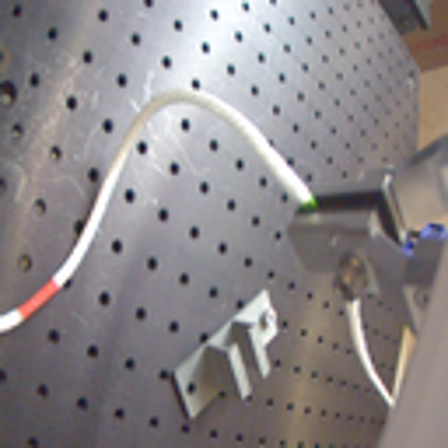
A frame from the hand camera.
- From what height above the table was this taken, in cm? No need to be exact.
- 21 cm
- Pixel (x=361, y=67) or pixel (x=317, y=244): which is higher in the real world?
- pixel (x=317, y=244)
